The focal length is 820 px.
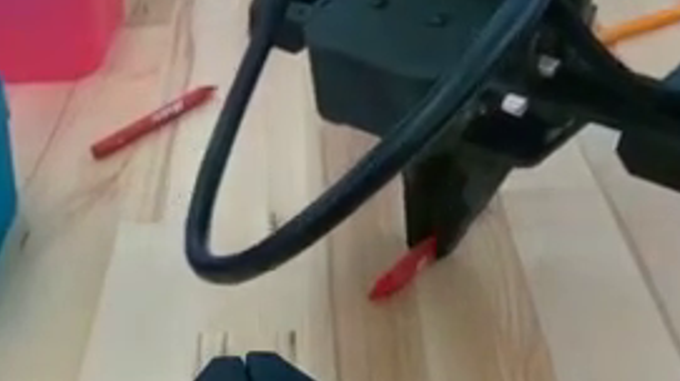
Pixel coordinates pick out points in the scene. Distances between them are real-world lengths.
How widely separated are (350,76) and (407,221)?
0.435 feet

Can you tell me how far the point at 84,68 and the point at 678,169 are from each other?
346mm

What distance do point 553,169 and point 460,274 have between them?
90 mm

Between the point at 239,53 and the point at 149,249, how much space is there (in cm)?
18.9

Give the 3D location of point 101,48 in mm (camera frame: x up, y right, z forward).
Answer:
(90, -149, 498)

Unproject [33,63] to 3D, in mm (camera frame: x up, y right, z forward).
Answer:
(80, -188, 481)

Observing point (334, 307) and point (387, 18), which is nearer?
point (387, 18)

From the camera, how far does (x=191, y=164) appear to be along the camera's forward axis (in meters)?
0.414

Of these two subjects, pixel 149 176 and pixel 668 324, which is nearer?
pixel 668 324

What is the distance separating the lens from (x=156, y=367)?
0.303 meters

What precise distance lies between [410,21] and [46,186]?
233 mm

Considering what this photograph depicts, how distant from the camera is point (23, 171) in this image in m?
0.409

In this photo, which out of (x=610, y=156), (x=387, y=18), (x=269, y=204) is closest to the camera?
(x=387, y=18)

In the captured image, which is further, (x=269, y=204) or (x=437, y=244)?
(x=269, y=204)

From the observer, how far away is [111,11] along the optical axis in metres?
0.524

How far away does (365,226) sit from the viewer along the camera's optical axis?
375 millimetres

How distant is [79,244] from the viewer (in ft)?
1.185

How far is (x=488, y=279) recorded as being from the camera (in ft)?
1.144

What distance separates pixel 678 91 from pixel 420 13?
8.4 cm

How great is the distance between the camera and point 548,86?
0.886 feet

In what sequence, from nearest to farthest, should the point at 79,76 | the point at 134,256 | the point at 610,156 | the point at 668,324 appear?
the point at 668,324 < the point at 134,256 < the point at 610,156 < the point at 79,76

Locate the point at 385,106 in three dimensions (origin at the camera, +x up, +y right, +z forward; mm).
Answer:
(23, 11, 239)

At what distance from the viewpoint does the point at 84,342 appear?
1.025 feet
